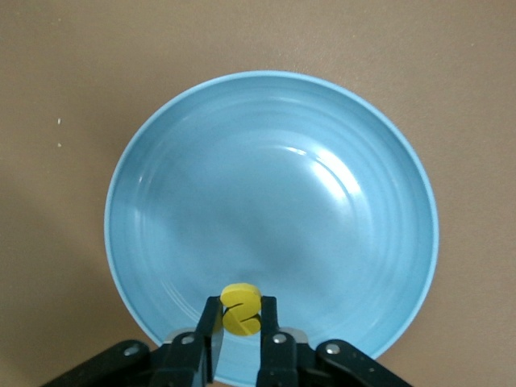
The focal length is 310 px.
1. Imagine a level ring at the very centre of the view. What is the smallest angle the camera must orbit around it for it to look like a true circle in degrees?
11
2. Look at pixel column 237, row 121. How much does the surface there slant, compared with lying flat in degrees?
22
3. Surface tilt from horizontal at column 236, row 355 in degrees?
30
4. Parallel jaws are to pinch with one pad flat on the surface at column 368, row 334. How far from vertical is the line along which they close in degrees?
42
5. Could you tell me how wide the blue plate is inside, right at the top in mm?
186
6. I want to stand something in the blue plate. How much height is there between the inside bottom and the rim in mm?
21
